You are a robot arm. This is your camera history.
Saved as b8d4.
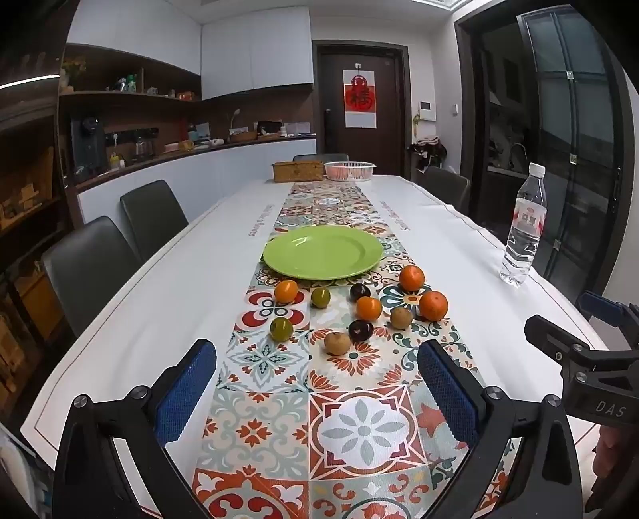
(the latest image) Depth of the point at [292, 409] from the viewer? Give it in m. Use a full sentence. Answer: Along the camera's viewing axis, the point at [292, 409] is 0.203 meters out.
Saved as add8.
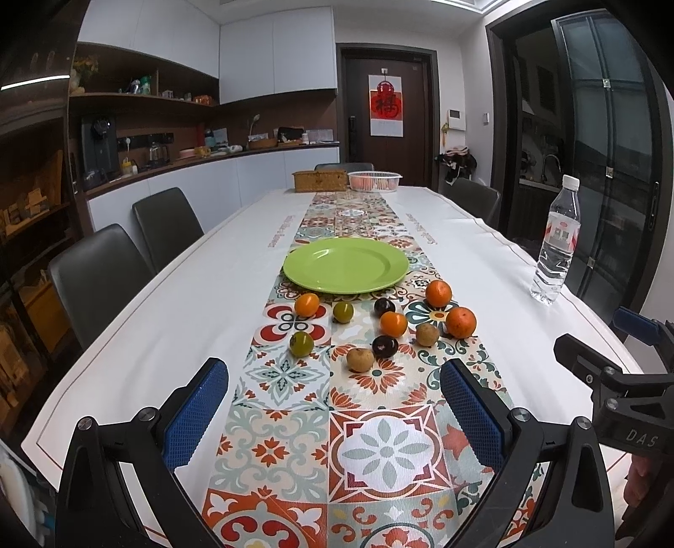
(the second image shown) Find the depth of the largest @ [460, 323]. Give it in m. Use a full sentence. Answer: The z-distance from the camera to the largest @ [460, 323] is 0.281 meters.
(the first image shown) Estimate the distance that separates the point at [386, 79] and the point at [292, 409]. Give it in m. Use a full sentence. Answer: The distance from the point at [386, 79] to the point at [292, 409] is 2.847 meters.
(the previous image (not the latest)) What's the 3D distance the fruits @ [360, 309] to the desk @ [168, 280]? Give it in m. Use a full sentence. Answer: The Euclidean distance from the fruits @ [360, 309] to the desk @ [168, 280] measures 0.359 meters.
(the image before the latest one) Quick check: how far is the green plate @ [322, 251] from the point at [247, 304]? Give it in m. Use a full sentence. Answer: The real-world distance between the green plate @ [322, 251] and the point at [247, 304] is approximately 0.187 meters.
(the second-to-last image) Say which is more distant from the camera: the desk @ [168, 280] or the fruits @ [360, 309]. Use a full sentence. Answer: Comparing how far the desk @ [168, 280] and the fruits @ [360, 309] are from the camera, the farther is the desk.
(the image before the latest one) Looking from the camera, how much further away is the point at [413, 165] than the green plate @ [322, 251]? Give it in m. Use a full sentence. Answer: The point at [413, 165] sits deeper in the scene than the green plate @ [322, 251], by 1.752 meters.
